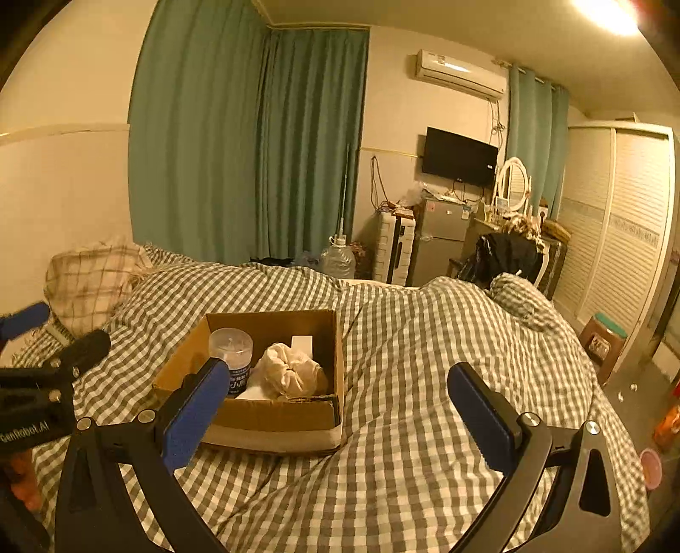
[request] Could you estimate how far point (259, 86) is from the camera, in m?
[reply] 1.791 m
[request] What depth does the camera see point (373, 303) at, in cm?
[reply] 54.0 cm
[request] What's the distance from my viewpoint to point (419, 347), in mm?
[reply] 373 mm
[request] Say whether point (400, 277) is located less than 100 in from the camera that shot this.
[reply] Yep
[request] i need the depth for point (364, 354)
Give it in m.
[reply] 0.441 m
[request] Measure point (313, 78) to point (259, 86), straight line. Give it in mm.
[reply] 498 mm
